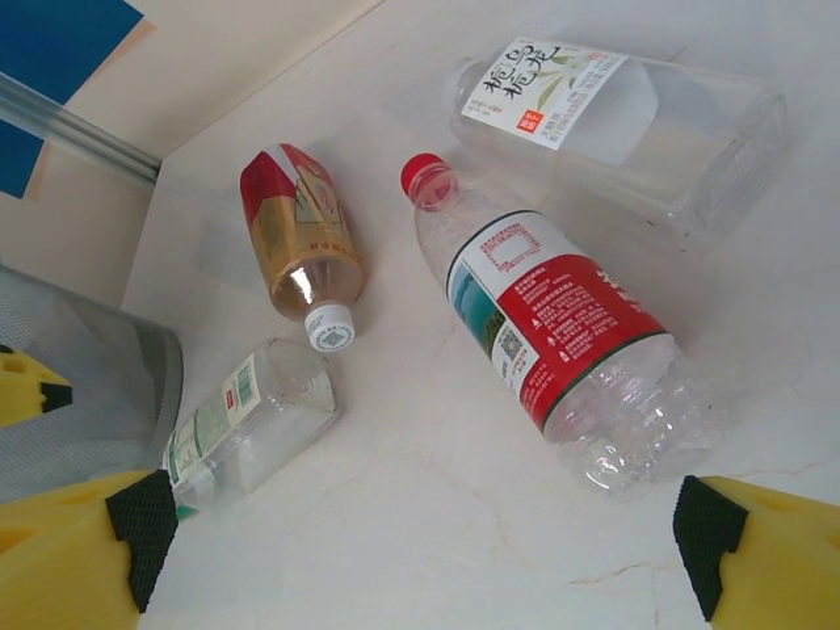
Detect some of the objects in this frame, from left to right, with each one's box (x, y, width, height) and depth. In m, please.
- gray mesh trash bin: [0, 265, 182, 238], 0.479 m
- clear bottle with green label: [163, 339, 177, 175], 0.307 m
- plastic bottle with red label: [402, 154, 319, 338], 0.189 m

